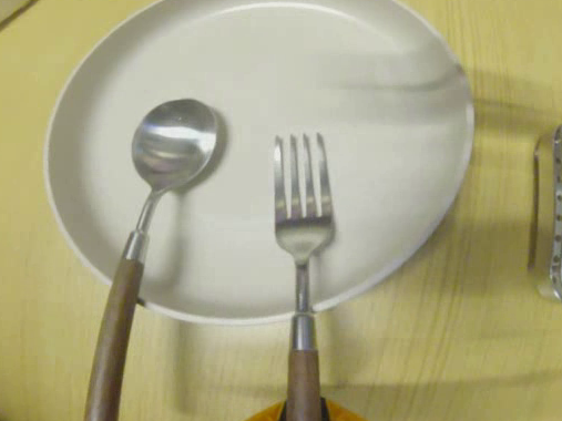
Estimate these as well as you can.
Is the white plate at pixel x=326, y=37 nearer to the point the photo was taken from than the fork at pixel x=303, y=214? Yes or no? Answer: No
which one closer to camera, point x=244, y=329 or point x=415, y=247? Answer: Point x=415, y=247
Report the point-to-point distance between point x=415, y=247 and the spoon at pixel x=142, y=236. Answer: 109 millimeters
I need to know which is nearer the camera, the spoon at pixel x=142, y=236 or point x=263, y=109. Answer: The spoon at pixel x=142, y=236
